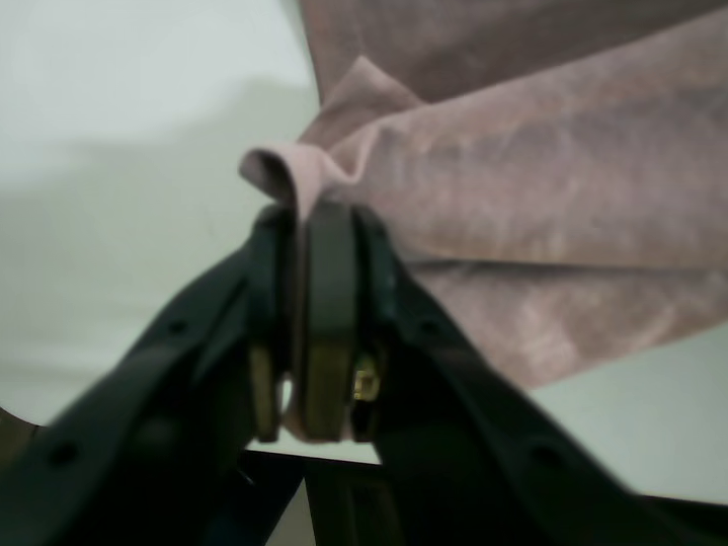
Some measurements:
depth check: the spot at pixel (324, 65) beyond the spot at pixel (476, 200)? Reply YES or NO. -> YES
Estimate how far from the lens the spot at pixel (646, 257) is. (Unit: inches) -> Around 5.8 in.
Find the distance between the spot at pixel (341, 276) and the camera. (Unit: inches) -> Estimated at 3.6 in.
need distance the spot at pixel (646, 257) to the spot at pixel (612, 377)
(Unit: inches) -> Estimated: 2.1 in.
Of the two, the spot at pixel (612, 377) and the spot at pixel (469, 376), which is closest to the camera? -> The spot at pixel (469, 376) is closest.
